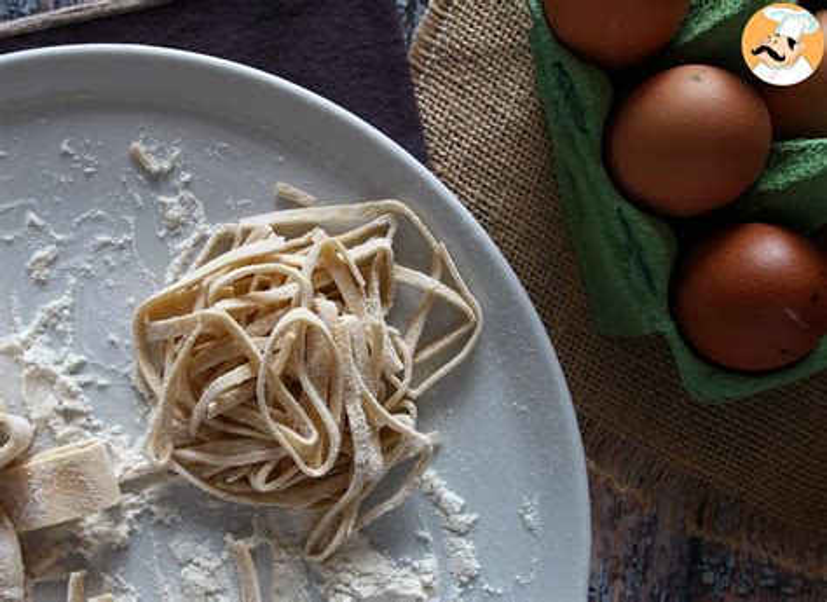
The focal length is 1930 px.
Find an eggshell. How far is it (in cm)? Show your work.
Pixel: (690, 140)
Opposite edges: (613, 173), (765, 109)
Span in pixels = sqrt((765 - 613)**2 + (173 - 109)**2) = 165 px
True span ~ 4.4 cm
Depth = focal length * true span / span in pixels = 1930 * 4.4 / 165 = 51.5 cm
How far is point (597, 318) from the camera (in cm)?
57.5
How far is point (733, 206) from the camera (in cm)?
53.6
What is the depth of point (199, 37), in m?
0.58
